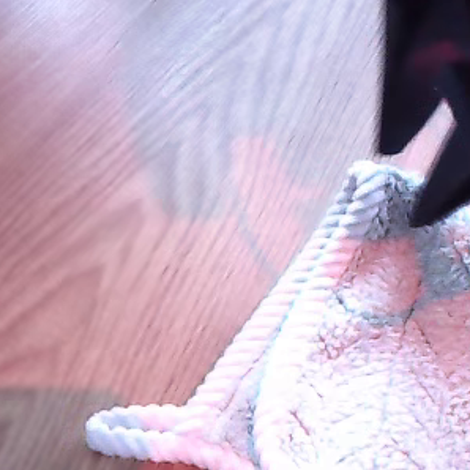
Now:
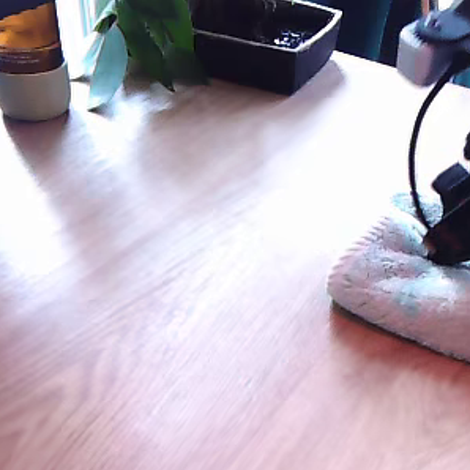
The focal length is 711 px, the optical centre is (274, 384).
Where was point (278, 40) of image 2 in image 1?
out of view
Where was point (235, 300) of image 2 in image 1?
[342, 63]
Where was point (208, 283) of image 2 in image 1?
[303, 32]
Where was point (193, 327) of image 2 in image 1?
[291, 106]
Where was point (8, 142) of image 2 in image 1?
out of view
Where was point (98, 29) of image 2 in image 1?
out of view
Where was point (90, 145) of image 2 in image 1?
out of view
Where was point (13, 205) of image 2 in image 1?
out of view
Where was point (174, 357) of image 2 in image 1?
[274, 154]
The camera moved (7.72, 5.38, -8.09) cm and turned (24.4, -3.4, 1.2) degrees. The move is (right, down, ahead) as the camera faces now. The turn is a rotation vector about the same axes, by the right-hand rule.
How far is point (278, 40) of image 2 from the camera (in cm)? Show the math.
In image 1: out of view, so can't triangulate
Estimated depth ~ 70.8 cm
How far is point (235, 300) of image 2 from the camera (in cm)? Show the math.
In image 1: (342, 63)
Lens distortion: small
Corrected for the turn = (342, 63) rotated by (-24.4, 3.4, -1.2) degrees = (374, 383)
Disparity in x = 374 - 235 = 139 px
Pixels from centre = 374 - 274 = 100 px
Depth = (focal length * move right - pixels from centre * move ahead) / disparity = (711 * 7.72 - 100 * (-8.09)) / 139 = (5488.92 - (-809)) / 139 = 6297.92 / 139 = 45.3 cm
